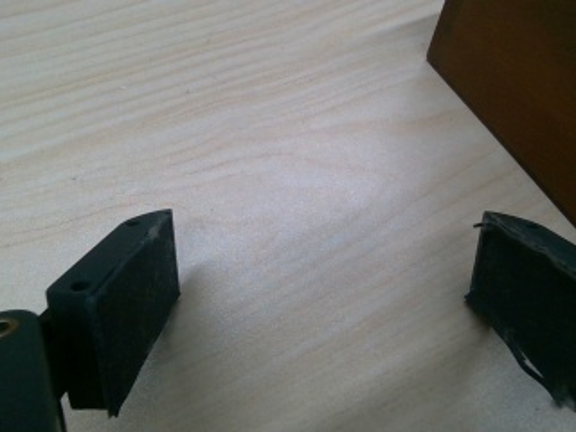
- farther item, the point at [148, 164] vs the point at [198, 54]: the point at [198, 54]
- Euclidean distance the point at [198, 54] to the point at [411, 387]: 13.1cm
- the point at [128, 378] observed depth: 7.1cm
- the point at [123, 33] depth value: 15.3cm
